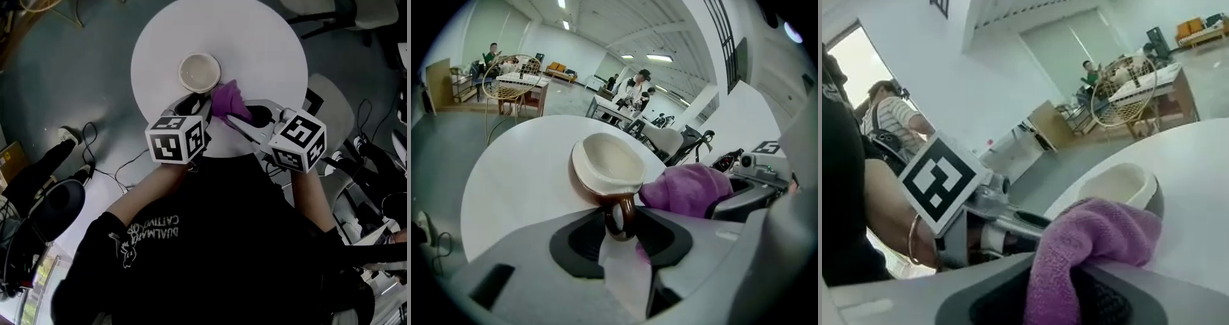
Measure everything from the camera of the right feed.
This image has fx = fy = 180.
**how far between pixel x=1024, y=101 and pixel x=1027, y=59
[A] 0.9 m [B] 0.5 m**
A

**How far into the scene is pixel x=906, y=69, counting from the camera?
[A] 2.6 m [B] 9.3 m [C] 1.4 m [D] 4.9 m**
A

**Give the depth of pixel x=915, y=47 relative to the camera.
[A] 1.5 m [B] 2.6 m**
B

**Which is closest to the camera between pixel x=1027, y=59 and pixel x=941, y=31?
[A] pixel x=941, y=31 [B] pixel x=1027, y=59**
A

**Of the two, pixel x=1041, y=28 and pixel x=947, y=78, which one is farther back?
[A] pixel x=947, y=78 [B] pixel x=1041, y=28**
B

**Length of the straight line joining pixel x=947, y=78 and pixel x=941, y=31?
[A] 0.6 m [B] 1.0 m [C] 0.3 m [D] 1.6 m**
B

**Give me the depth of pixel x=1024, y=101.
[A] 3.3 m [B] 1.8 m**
A

